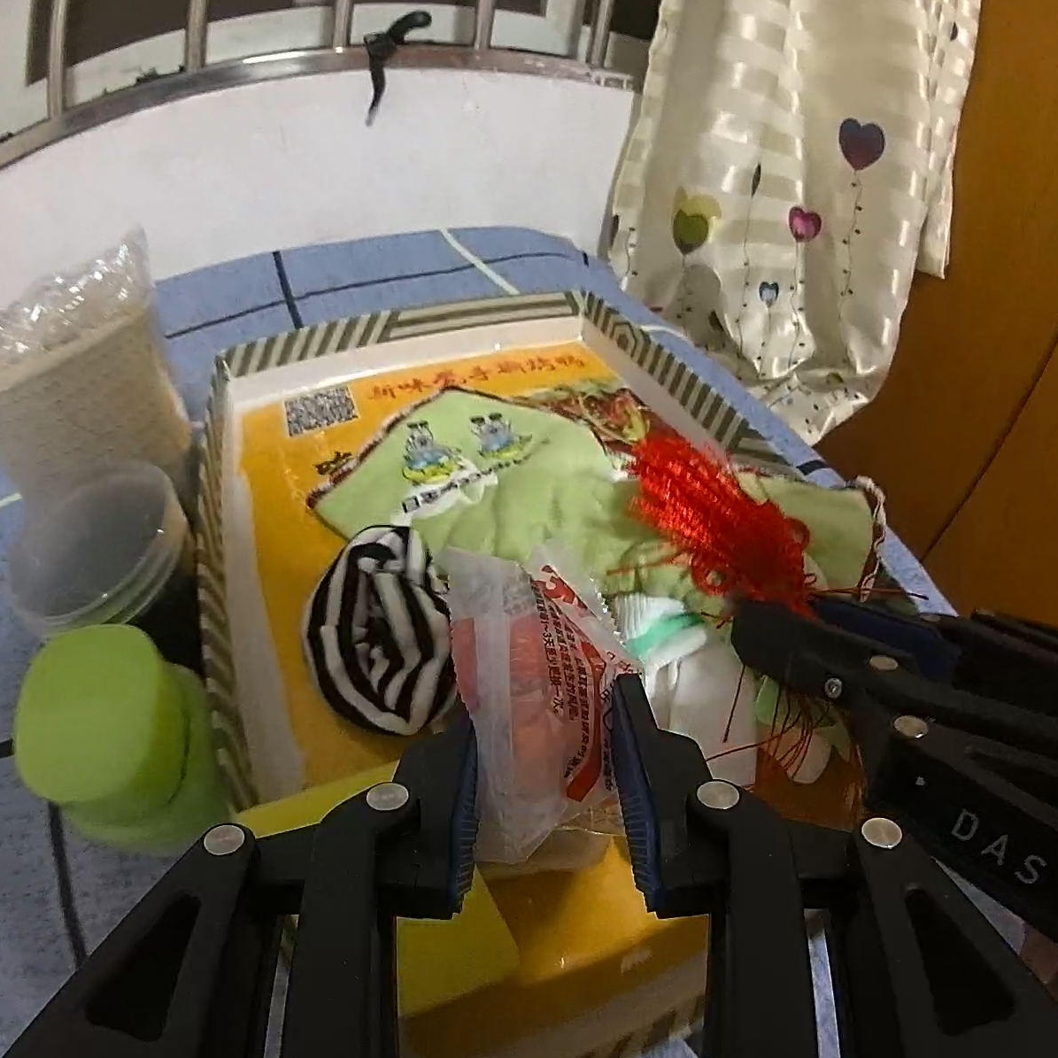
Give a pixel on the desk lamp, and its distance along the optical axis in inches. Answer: The camera can't see the desk lamp from here.
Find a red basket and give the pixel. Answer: I can't see the red basket here.
Where in the image do you see a shallow box, and how far from the camera (in inches)? Answer: (405, 339), 11.2 inches
green container visible? Answer: yes
